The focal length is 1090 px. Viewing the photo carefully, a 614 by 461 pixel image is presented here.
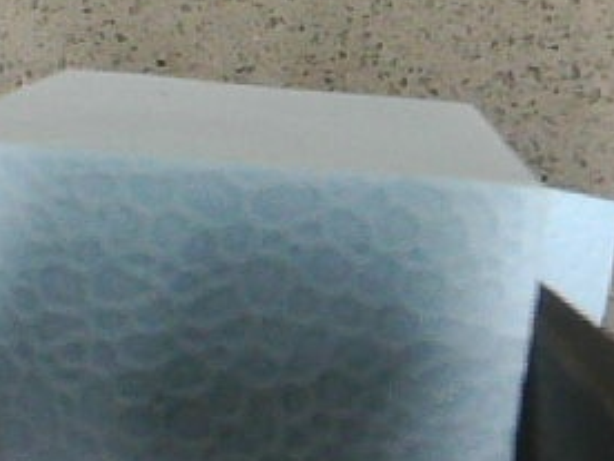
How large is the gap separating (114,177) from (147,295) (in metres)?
0.011

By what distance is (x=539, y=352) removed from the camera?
0.100 meters

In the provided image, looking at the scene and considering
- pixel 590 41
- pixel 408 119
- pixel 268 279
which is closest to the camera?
pixel 268 279

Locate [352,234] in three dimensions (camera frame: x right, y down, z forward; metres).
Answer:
(0.004, 0.000, 0.096)

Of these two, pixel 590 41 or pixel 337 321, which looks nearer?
pixel 337 321

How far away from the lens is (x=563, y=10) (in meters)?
0.267

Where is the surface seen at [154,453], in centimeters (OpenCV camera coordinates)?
(-1.4, 2.0, 10.1)

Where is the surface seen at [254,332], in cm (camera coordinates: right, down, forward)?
(-0.5, 0.9, 9.8)

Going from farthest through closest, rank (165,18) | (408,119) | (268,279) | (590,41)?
(165,18) → (590,41) → (408,119) → (268,279)

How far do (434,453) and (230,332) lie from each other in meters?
0.021

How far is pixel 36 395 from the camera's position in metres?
0.099

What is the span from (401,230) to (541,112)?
17.9 centimetres

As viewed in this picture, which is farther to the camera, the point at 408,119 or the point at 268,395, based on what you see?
the point at 408,119

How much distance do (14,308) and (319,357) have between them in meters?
0.027

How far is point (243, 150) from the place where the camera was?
99 mm

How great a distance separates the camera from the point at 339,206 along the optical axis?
0.313 ft

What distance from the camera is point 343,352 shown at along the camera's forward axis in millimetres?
99

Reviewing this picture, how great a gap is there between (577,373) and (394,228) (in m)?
0.019

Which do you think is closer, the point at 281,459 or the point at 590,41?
the point at 281,459

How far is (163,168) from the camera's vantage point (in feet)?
0.307

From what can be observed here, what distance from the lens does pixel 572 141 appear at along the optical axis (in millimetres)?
264

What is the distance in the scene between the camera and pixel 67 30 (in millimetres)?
292

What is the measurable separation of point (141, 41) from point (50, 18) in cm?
2.8
